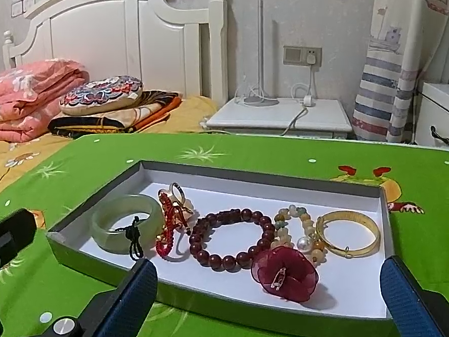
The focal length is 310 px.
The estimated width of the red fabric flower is 4.9cm.
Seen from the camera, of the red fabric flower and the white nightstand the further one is the white nightstand.
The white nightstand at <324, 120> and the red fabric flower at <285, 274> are 97.5cm apart.
